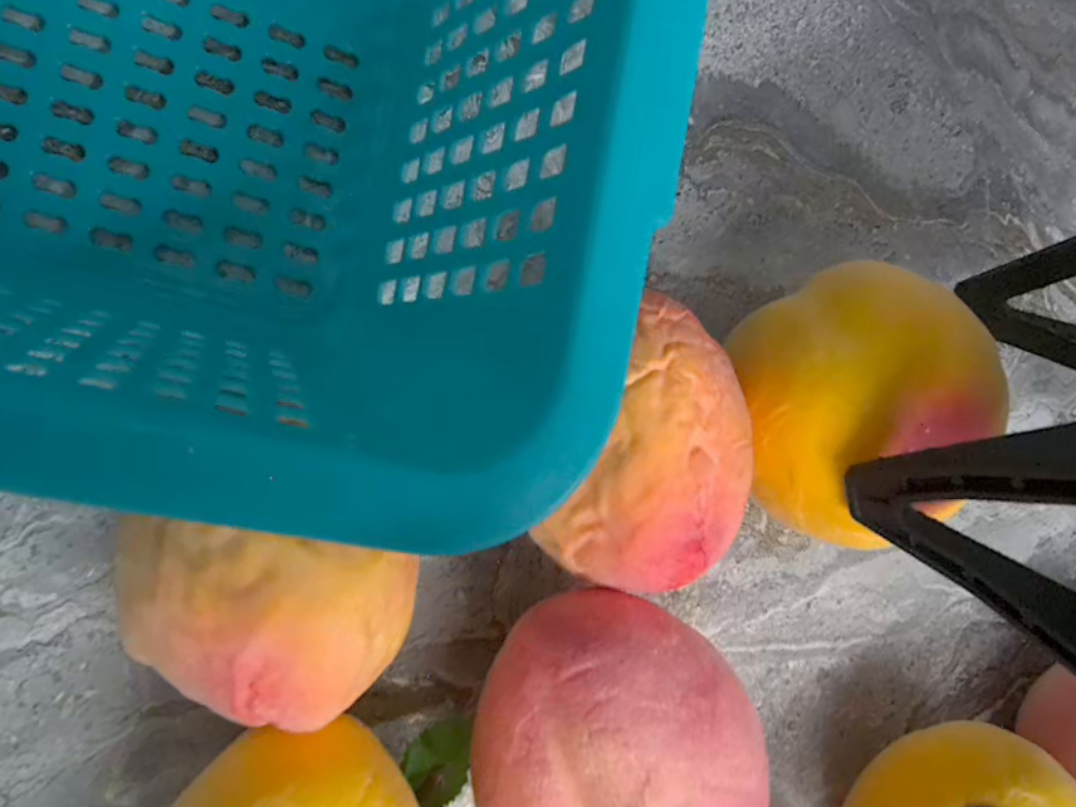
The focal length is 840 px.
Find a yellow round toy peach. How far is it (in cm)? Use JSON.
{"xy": [269, 625], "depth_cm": 16.5}
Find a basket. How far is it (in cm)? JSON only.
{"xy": [27, 81], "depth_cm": 20.8}
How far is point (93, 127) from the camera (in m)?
0.212
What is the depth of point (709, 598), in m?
0.280
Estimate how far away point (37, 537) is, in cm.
20.9
